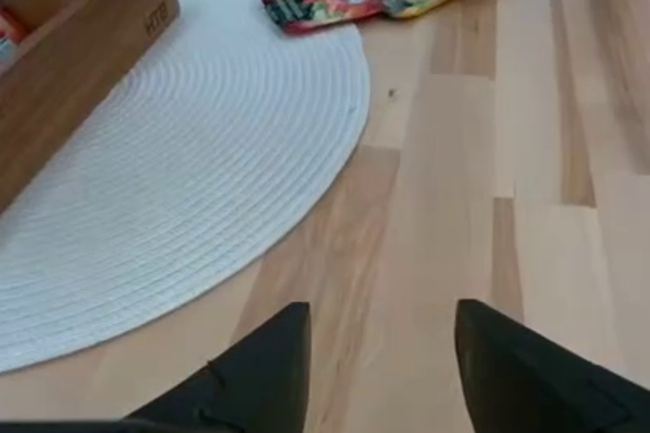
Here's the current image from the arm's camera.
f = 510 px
Which side of the frame, left or right, would you cut away to lose the red strawberry tea sachet at (313,5) while keeping the white disc at (204,155)? Answer: right
With sorted(objs, key=lambda o: -o.x), would the white disc at (204,155) appear after or before a detection at the image's centre column? Answer: after
If paint floods the photo upward from the bottom, does the white disc at (204,155) stay clear of it longer than the red strawberry tea sachet at (313,5)? Answer: no
